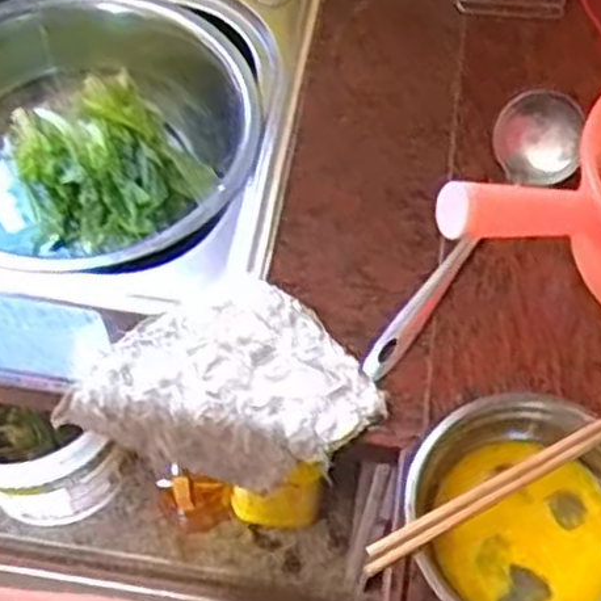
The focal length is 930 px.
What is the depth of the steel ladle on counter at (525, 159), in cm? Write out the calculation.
Edge pixels: (542, 89), (380, 381)
True span ≈ 25.2 cm
Apparent span = √((542 − 380)² + (381 − 89)²) = 334 px
Distance = focal length × true span / apparent span = 930 × 25.2 / 334 = 70.2 cm
